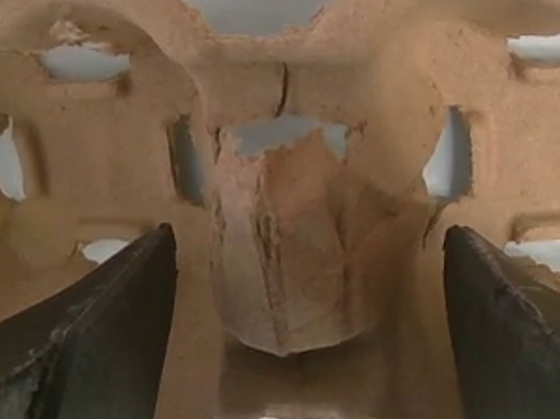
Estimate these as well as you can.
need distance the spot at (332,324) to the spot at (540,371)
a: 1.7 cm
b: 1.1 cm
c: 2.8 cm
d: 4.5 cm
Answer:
d
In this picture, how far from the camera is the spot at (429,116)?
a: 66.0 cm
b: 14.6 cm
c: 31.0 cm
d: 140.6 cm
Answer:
b
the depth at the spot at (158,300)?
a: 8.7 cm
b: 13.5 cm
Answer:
b
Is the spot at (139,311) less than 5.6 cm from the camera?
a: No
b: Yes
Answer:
a
